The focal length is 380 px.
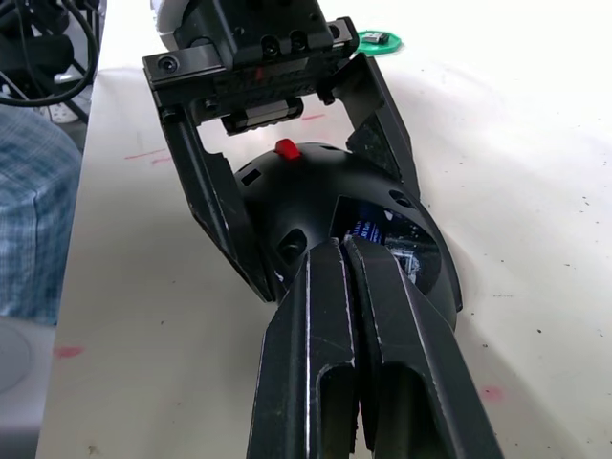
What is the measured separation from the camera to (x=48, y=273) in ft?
1.76

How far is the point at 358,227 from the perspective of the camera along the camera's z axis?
119 mm

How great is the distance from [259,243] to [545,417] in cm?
9.4

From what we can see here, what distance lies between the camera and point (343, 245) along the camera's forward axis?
9.9cm

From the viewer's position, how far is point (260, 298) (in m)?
0.13

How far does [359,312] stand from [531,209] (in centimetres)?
12.4

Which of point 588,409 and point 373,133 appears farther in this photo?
point 373,133

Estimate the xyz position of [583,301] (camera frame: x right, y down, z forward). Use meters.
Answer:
(0.092, 0.025, 0.124)

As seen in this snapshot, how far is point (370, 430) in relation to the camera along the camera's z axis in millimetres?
61

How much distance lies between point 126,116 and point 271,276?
17.8 centimetres

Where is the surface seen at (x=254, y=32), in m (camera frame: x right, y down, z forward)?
(-0.016, -0.061, 0.117)

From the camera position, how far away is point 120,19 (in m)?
0.40

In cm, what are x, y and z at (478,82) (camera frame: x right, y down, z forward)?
(11.1, -9.3, 24.1)

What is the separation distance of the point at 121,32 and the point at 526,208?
383 millimetres

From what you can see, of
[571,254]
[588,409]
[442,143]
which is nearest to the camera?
[588,409]

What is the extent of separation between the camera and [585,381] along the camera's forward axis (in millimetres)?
106

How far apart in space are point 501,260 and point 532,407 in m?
0.05

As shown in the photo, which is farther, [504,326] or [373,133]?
[373,133]

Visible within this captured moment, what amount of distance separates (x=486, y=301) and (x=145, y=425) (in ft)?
0.37

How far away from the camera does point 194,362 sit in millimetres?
115

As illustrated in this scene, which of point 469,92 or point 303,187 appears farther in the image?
point 469,92

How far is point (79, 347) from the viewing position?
4.83 inches

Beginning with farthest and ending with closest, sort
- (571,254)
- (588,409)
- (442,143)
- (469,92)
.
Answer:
(469,92)
(442,143)
(571,254)
(588,409)
